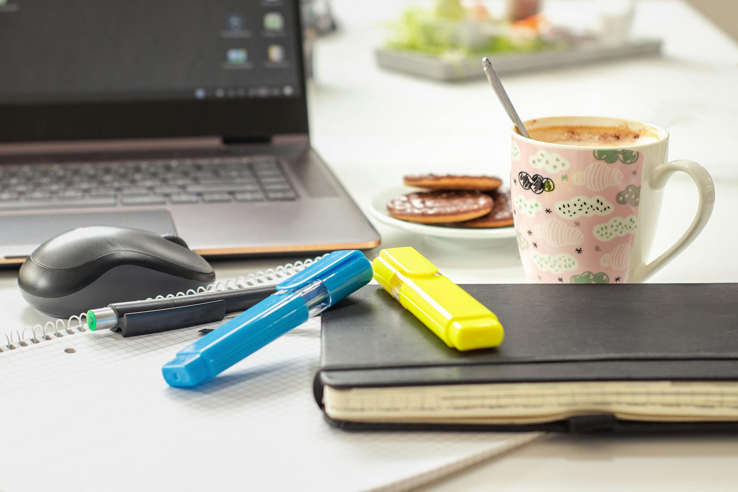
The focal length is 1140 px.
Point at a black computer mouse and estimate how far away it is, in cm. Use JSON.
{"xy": [108, 268], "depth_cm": 59.0}
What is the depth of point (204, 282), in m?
0.62
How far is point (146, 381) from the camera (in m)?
0.53
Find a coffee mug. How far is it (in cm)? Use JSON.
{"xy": [595, 199], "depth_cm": 57.8}
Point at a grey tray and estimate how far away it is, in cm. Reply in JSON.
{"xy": [512, 59], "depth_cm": 132.9}
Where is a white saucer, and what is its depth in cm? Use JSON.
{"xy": [436, 231], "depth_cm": 67.8}
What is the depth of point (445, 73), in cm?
131.8
